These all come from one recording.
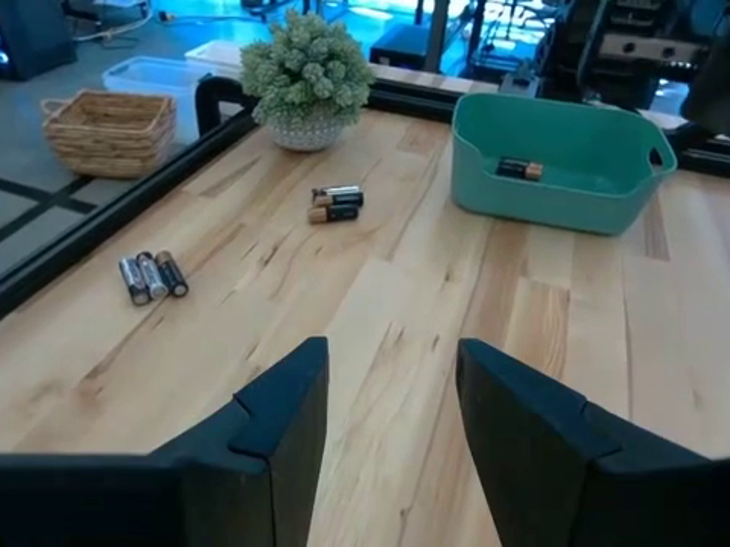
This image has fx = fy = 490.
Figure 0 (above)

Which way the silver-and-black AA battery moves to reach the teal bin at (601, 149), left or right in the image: right.
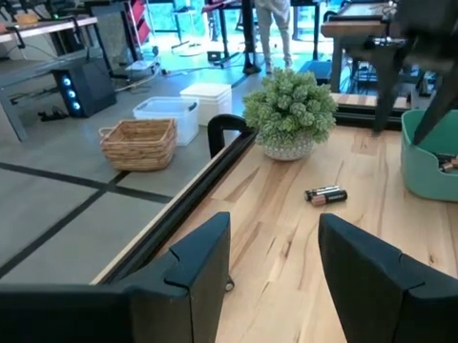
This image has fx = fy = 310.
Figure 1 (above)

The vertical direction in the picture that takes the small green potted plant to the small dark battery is down.
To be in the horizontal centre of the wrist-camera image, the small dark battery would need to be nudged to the left.
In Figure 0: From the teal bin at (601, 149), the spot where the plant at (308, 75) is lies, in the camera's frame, 0.325 meters to the left, 0.063 meters up and 0.048 meters back.
